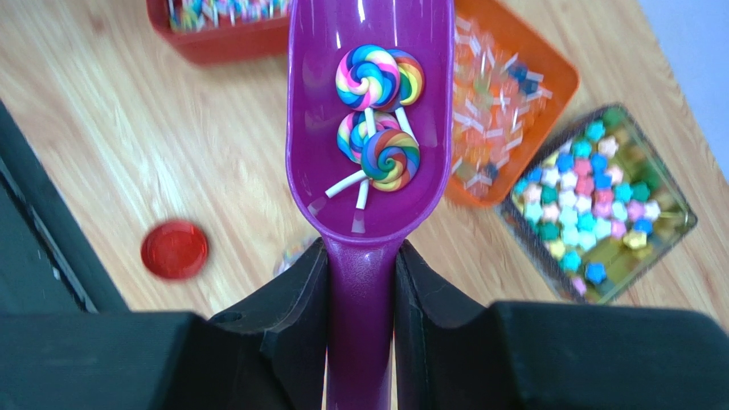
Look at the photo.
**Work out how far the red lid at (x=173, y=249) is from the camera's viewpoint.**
about 37.9cm

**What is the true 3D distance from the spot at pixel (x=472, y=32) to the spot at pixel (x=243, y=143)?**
about 29.0cm

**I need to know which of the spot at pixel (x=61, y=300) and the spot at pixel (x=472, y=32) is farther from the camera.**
the spot at pixel (x=472, y=32)

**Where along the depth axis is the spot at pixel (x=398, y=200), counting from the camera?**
about 12.1cm

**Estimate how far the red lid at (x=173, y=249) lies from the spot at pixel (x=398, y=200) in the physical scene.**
about 33.3cm

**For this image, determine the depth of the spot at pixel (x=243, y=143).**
about 39.6cm

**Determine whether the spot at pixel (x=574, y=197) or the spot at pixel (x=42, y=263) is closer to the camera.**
the spot at pixel (x=42, y=263)

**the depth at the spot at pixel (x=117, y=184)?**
about 37.8cm

